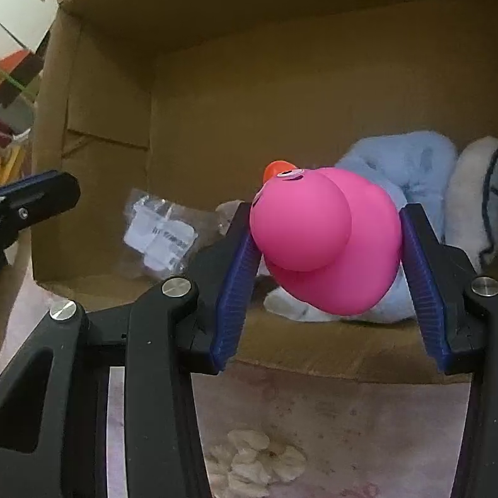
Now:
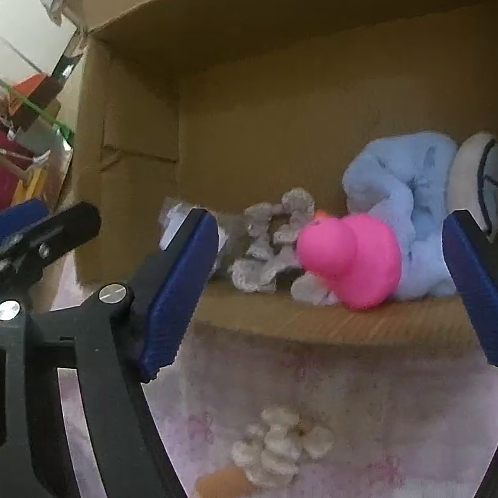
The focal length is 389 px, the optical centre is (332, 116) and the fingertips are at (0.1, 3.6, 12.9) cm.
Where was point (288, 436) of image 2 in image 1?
[256, 460]
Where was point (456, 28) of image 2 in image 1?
[460, 17]
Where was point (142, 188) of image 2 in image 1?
[107, 176]
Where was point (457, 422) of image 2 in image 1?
[443, 453]
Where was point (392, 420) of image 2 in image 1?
[370, 447]
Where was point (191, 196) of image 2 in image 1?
[160, 188]
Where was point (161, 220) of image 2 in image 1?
[126, 212]
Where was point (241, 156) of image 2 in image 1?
[216, 146]
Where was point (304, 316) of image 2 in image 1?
[277, 336]
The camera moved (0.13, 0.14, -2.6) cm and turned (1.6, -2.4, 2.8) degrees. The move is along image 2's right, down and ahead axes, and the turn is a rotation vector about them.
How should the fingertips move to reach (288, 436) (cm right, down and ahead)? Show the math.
Match in image 1: (256, 460)
Lens distortion: too large to triangulate
Depth by eye: about 15.5 cm
Right of the camera: about -2.4 cm
Down from the camera: about 17.2 cm
From the fingertips = (right, down, depth) - fingertips = (-2.4, 17.2, 15.5) - (0.1, 3.6, 12.9) = (-2.5, 13.6, 2.6) cm
Is that point where the fingertips would close? no
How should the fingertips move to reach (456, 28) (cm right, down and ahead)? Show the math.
Match in image 1: (460, 17)
Lens distortion: significant, but it mostly cancels in the depth
With the camera's turn undone = (460, 17) rotated by (-1.6, 2.4, -2.8) degrees = (473, 21)
Disparity in x = 473 - 456 = 17 px
Pixels from centre = 473 - 332 = 141 px
Depth = (focal length * move right - pixels from centre * move ahead) / disparity = (389 * 0.13 - 141 * (-2.6)) / 17 = (50.57 - (-366.6)) / 17 = 417.17 / 17 = 24.5 cm
Right of the camera: about 8.2 cm
Down from the camera: about -5.9 cm
From the fingertips = (right, down, depth) - fingertips = (8.2, -5.9, 24.5) - (0.1, 3.6, 12.9) = (8.1, -9.5, 11.6) cm
Is that point where the fingertips would close? no
